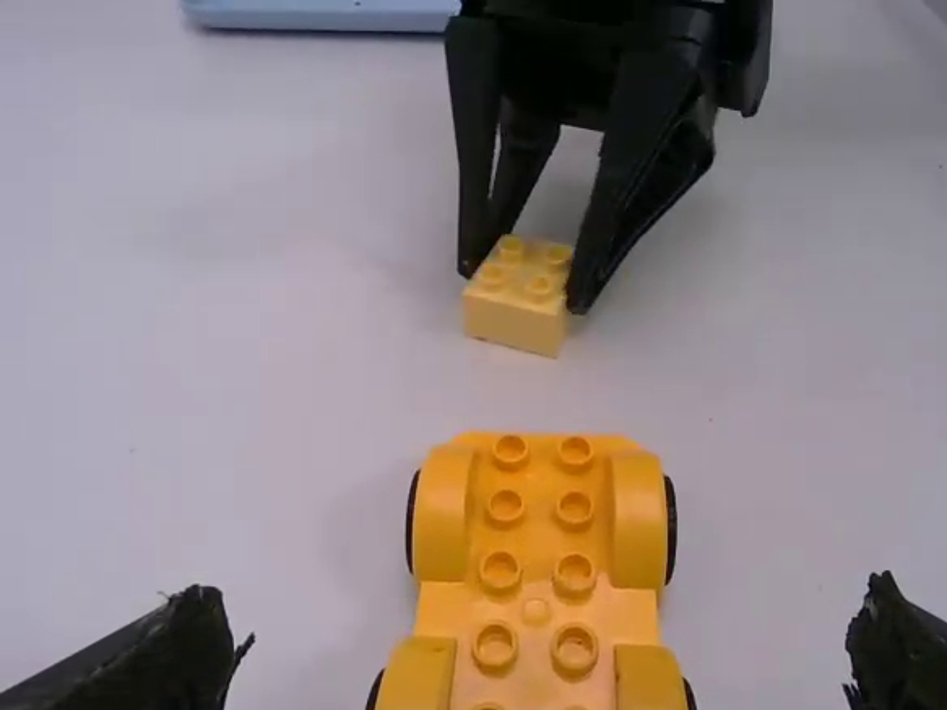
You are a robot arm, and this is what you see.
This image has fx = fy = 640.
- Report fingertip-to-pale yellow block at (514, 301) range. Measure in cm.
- 12.4 centimetres
